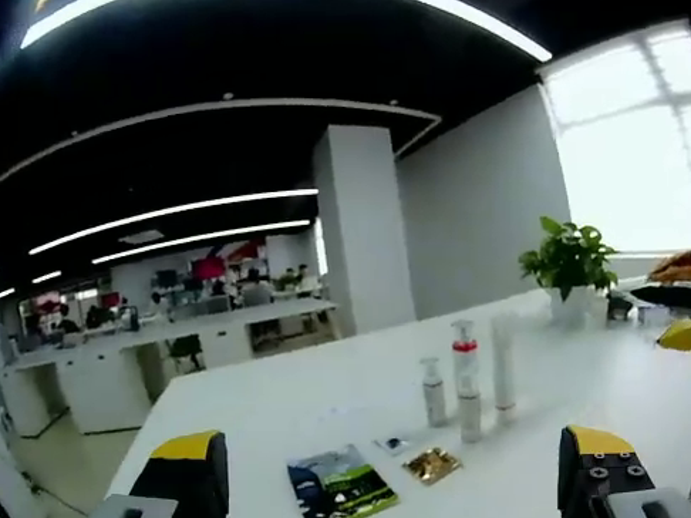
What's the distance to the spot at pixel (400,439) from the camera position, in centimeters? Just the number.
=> 41.4
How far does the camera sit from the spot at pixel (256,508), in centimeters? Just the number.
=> 27.7
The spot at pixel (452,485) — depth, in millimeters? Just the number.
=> 275
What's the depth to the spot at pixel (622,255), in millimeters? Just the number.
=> 1490
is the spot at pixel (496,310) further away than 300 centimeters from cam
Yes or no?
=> no
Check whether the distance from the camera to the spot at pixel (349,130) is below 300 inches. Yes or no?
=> yes
